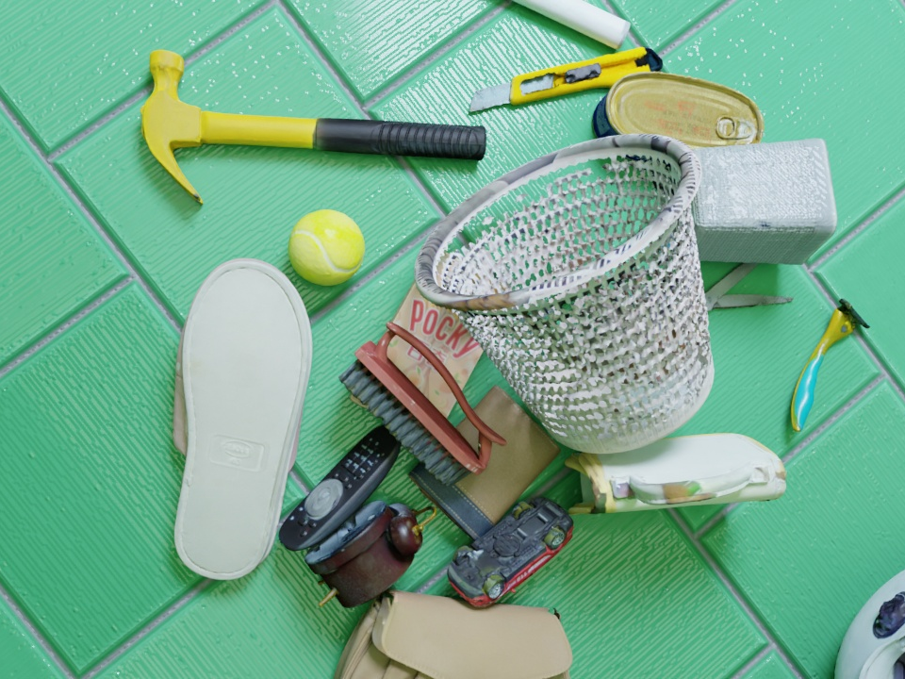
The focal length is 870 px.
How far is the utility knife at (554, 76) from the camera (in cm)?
80.3
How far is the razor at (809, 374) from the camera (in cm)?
81.1
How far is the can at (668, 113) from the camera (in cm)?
79.6
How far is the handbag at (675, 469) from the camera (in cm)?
71.4
